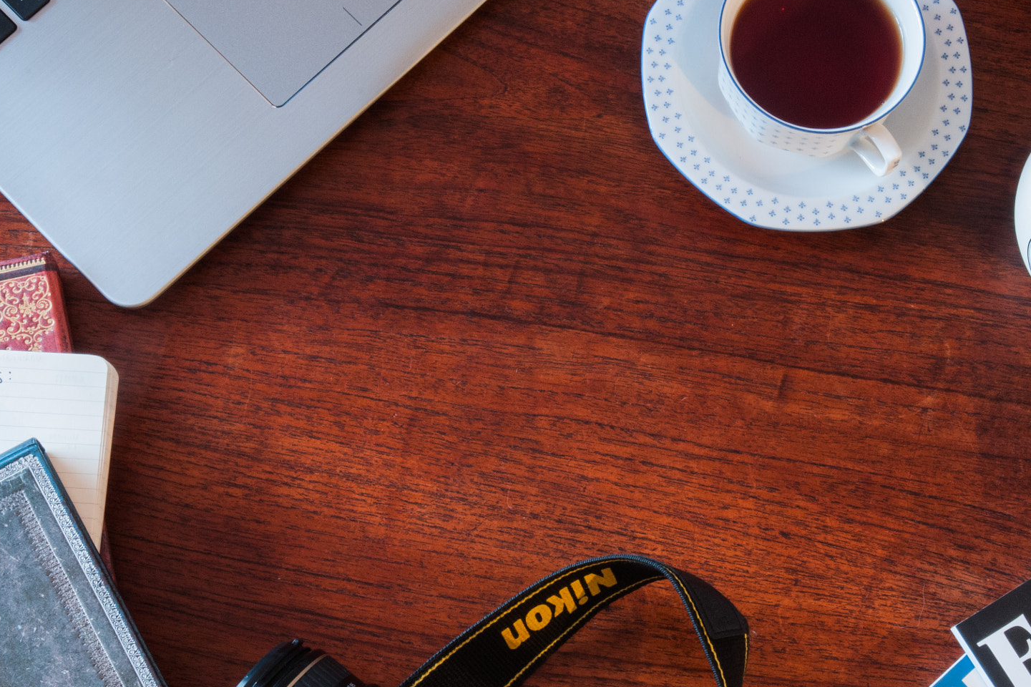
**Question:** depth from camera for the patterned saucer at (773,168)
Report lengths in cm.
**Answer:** ~55.3cm.

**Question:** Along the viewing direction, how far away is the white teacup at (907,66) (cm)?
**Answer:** ~52.0cm.

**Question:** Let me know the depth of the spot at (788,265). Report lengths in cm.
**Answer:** ~56.6cm.

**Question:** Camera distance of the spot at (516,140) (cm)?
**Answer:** ~57.6cm.

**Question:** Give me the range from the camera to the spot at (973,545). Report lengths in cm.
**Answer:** ~54.4cm.

